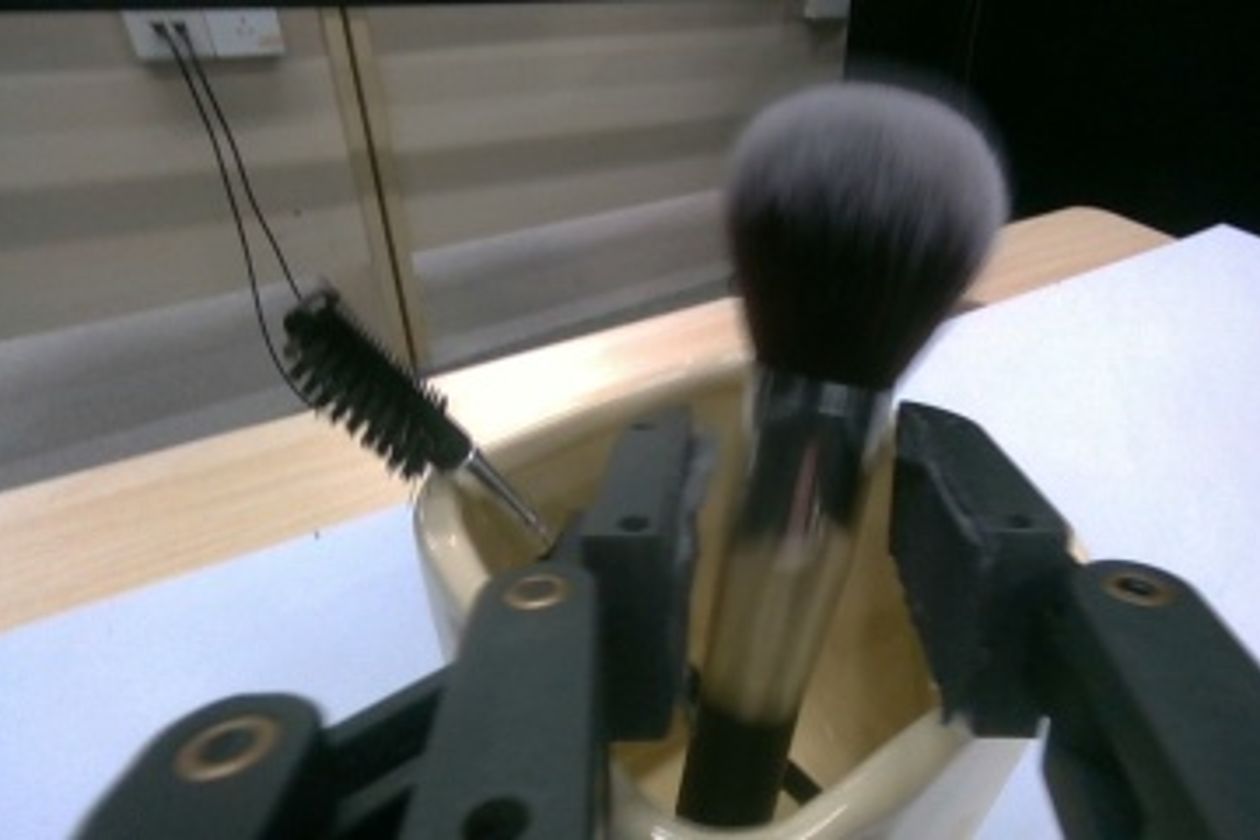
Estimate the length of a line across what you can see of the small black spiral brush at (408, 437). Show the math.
Real size ≈ 1.1 cm
Edges: (387, 460), (446, 399)
Apparent size = √((446 − 387)² + (460 − 399)²) = 85 px
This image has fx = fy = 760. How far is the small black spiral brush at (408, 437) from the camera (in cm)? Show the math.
Depth = focal length × real size ÷ apparent size = 760 × 1.1 ÷ 85 = 9.8 cm
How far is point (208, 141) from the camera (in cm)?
102.6
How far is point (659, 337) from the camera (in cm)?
39.9
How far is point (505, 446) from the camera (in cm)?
12.1
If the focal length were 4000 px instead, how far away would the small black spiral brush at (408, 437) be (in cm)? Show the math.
Depth = focal length × real size ÷ apparent size = 4000 × 1.1 ÷ 85 = 51.8 cm
